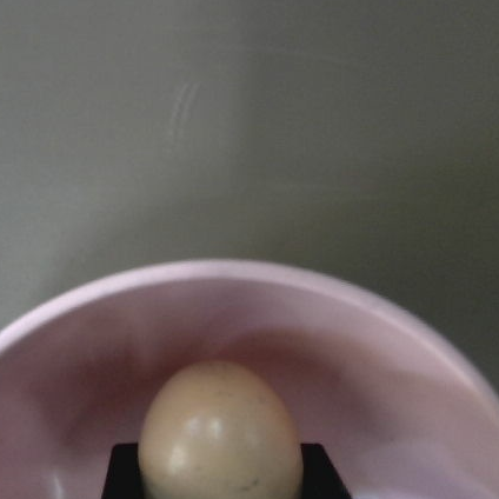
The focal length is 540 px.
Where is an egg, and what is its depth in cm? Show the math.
Pixel: (220, 460)
Edges: (139, 461), (300, 461)
Size in pixels = 300 − 139 = 161 px
True size ≈ 3.7 cm
Distance = focal length × true size ÷ size in pixels = 540 × 3.7 ÷ 161 = 12.4 cm
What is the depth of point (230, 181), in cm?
14.8
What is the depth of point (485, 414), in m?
0.107
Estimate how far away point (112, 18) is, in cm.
14.1
